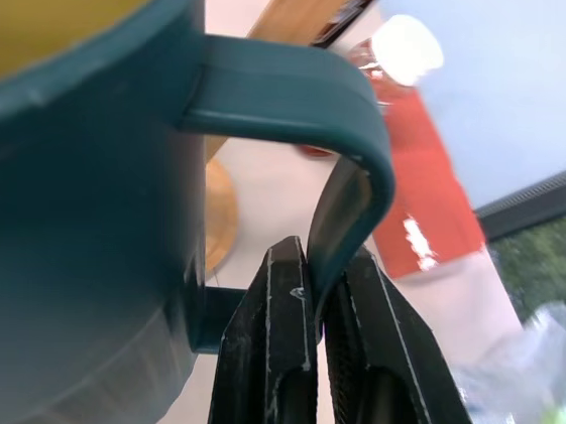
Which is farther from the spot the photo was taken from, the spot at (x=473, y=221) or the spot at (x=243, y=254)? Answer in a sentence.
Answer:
Between the spot at (x=473, y=221) and the spot at (x=243, y=254), the more distant from the lens is the spot at (x=473, y=221).
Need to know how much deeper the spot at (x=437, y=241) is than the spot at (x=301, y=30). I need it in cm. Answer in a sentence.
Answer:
With the spot at (x=301, y=30) set to zero depth, the spot at (x=437, y=241) sits at 20.7 cm.
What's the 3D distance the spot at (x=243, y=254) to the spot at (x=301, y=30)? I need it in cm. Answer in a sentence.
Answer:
In the real scene, the spot at (x=243, y=254) and the spot at (x=301, y=30) are separated by 18.2 cm, point to point.
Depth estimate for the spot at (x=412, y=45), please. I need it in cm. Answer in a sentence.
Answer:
The image puts the spot at (x=412, y=45) at a depth of 27.4 cm.
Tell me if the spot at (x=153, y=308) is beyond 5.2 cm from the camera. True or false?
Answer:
True.
